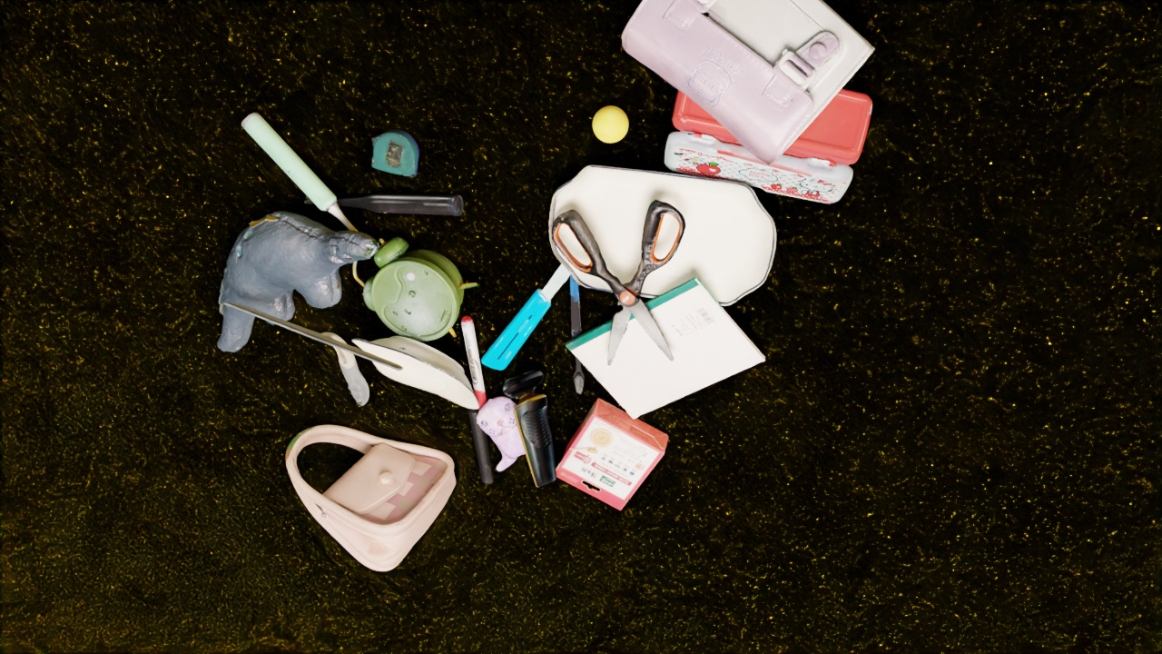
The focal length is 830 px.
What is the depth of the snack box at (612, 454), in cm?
116.3
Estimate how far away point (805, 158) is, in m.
0.854
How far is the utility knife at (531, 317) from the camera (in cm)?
109.1
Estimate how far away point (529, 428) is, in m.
1.115
